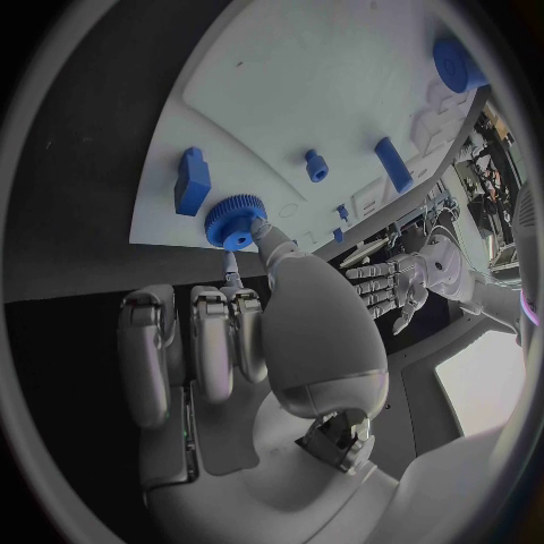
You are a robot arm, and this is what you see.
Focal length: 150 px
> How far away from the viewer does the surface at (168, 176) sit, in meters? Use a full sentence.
The surface at (168, 176) is at a depth of 0.073 m.
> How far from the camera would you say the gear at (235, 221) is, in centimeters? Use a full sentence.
The estimated depth of the gear at (235, 221) from the camera is 11.7 cm.
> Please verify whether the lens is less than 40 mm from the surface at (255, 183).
no
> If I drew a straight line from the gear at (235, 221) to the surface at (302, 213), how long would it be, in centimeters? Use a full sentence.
The straight-line distance between the gear at (235, 221) and the surface at (302, 213) is 9.6 cm.
